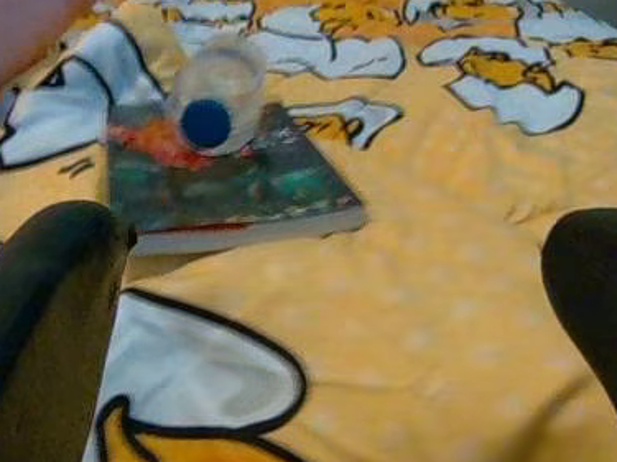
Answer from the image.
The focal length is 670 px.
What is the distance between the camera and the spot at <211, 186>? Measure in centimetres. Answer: 40.6cm.
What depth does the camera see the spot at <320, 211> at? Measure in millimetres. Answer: 380mm.
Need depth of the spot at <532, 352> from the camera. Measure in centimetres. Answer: 31.8cm.
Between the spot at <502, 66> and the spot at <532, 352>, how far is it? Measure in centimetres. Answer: 42.6cm.
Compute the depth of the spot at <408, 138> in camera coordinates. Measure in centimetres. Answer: 52.3cm.
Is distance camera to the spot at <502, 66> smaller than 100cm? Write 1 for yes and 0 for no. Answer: 1
